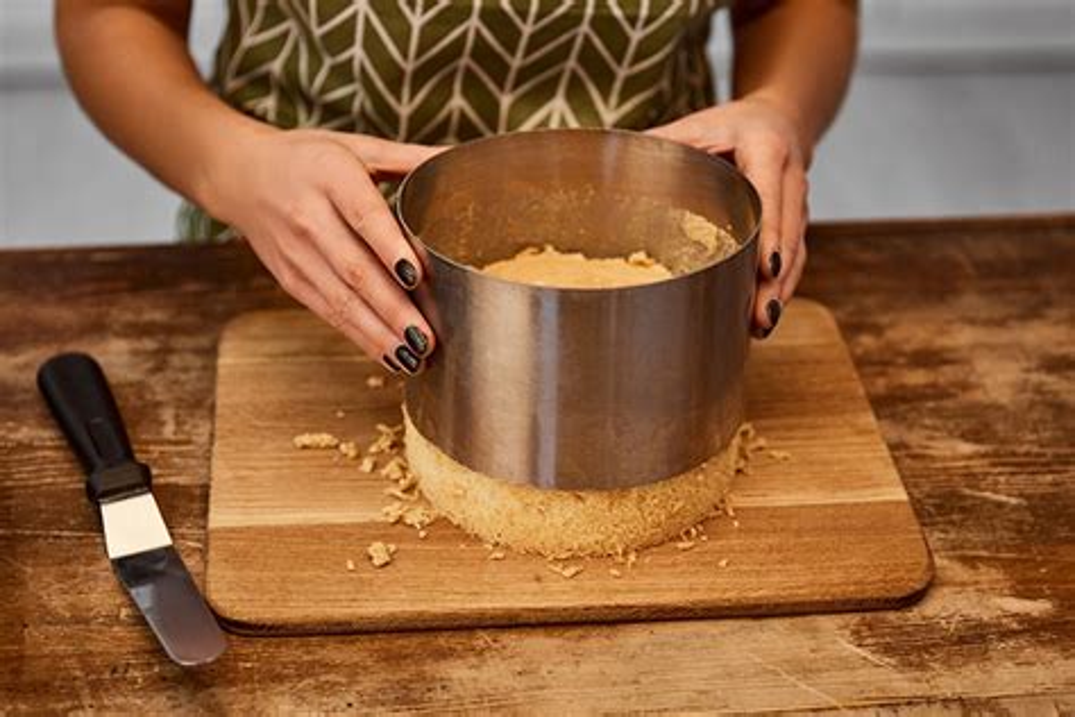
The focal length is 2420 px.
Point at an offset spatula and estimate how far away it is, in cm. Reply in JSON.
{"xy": [130, 511], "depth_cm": 113.4}
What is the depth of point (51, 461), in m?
1.188
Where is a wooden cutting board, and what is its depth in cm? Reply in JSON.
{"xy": [452, 579], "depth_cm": 110.9}
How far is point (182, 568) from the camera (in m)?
1.097
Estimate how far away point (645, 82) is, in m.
1.367
